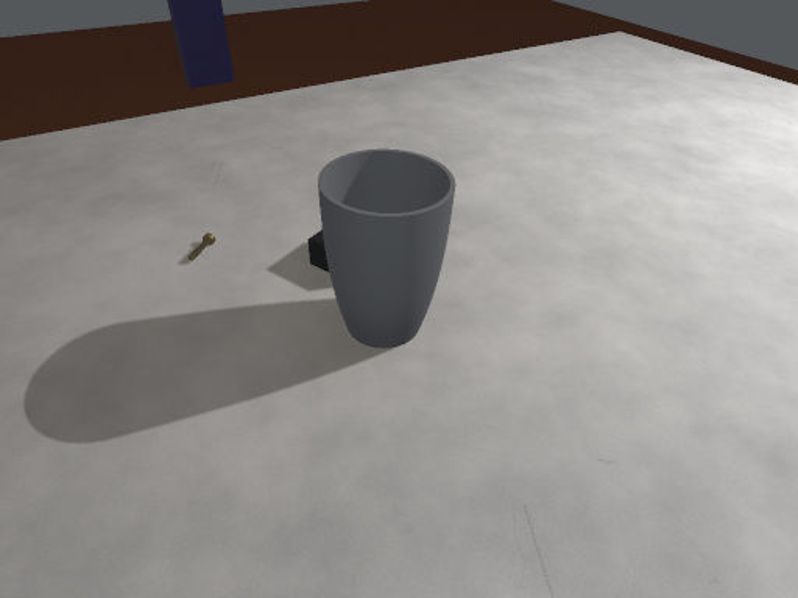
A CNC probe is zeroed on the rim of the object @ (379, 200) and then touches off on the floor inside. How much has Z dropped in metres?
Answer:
0.087 m
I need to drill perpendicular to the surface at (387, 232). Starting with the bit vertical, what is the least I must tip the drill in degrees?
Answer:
90°
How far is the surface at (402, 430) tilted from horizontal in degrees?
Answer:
0°
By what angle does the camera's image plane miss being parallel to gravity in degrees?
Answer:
42°
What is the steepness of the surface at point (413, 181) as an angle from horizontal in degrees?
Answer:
89°
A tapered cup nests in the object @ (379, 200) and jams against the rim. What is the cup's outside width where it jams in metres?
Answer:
0.057 m
